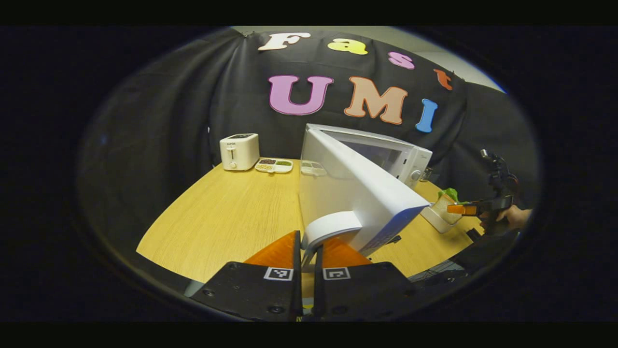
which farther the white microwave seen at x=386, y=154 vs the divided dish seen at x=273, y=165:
the divided dish
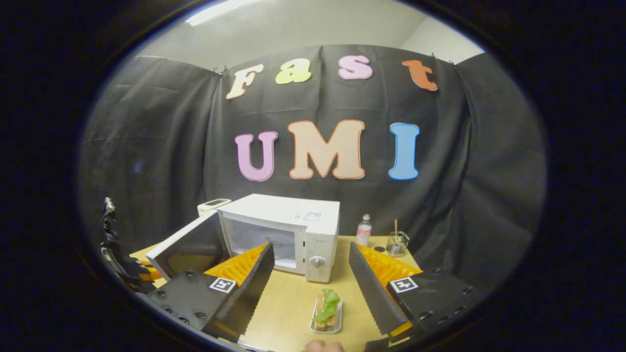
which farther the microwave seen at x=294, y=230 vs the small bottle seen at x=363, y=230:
the small bottle
